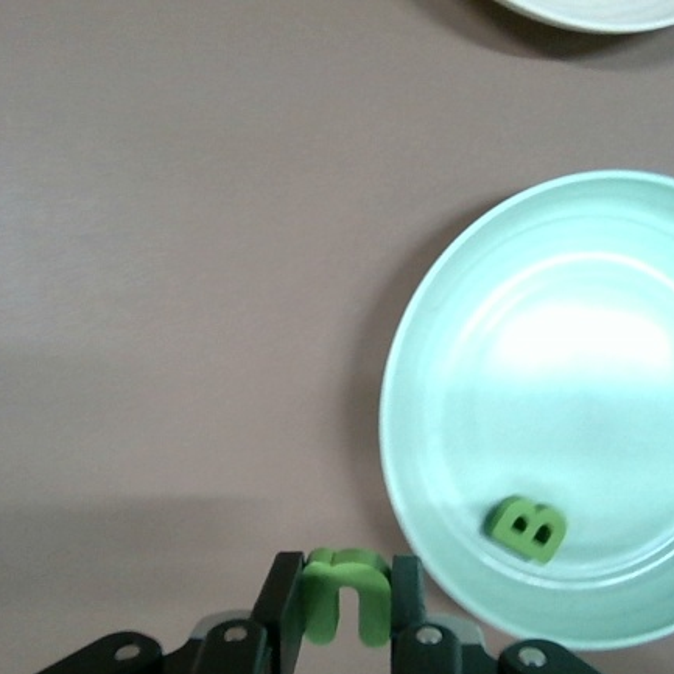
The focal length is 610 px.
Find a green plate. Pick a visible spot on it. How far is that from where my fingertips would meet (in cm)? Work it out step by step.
Where the fingertips would meet: pixel (346, 608), depth ≈ 16.4 cm
Green plate: pixel (606, 354), depth ≈ 27.0 cm
Forward = object depth - fingertip depth = 27.0 - 16.4 = 10.6 cm
Right of the fingertips ≈ 11.0 cm
Down from the fingertips ≈ -7.4 cm
Total distance = sqrt(forward^2 + right^2 + down^2) = sqrt(10.6^2 + 11.0^2 + (-7.4)^2) = 17.0 cm
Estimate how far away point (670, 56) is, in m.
0.27
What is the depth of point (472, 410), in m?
0.26
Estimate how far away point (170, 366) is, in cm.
24.4
